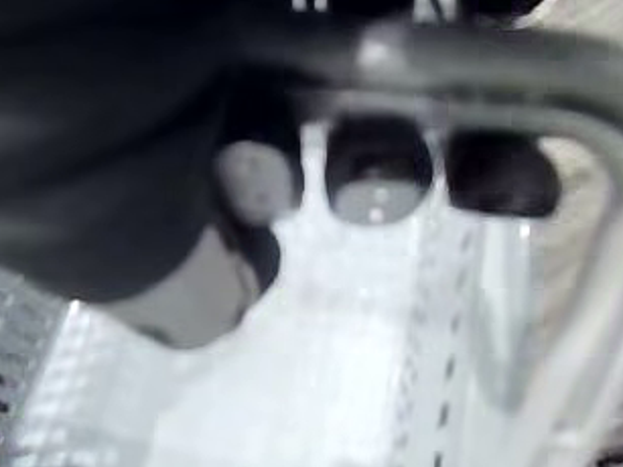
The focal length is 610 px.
Input: From where this photo was taken, how far away is point x=348, y=175? (in centimeters)
Output: Approximately 9.0 cm.
Input: From where this photo was taken, how far away is point x=544, y=51? (in centimeters)
Output: Approximately 7.4 cm.
Input: From where this photo was taken, how far away is point x=240, y=358? (in centimeters)
Output: Approximately 31.4 cm.
Input: From where this photo was taken, how far away is point x=374, y=65? (in centimeters)
Output: Approximately 7.5 cm.
